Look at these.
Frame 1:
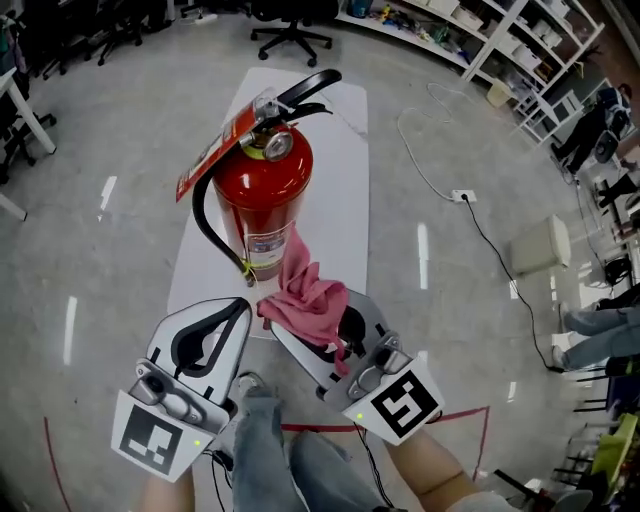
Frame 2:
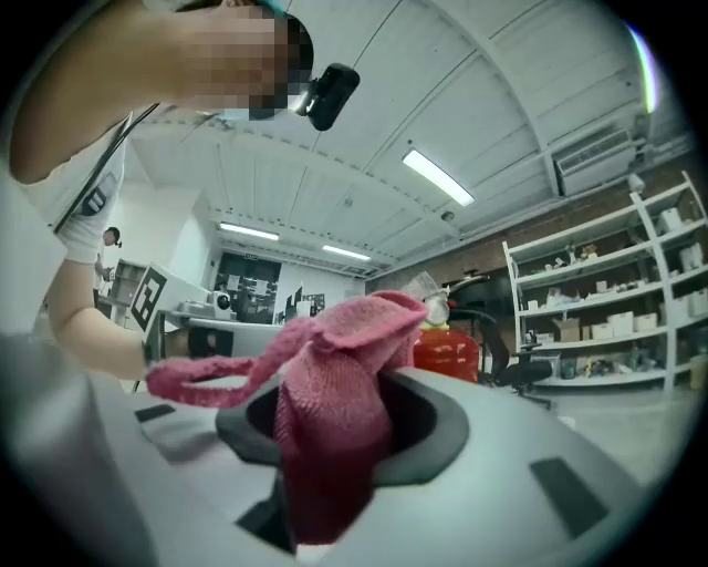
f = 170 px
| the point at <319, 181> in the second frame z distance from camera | 2.4 m |
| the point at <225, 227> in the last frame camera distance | 2.8 m |
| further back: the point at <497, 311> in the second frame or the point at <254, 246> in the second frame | The point at <254, 246> in the second frame |
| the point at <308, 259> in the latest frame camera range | 5.1 m |
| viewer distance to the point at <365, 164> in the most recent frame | 2.0 m |
